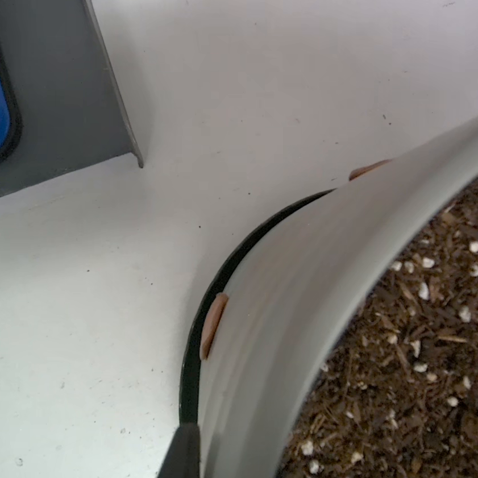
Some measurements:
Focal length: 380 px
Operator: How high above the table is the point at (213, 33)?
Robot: 0 inches
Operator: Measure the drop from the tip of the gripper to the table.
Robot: 5 inches
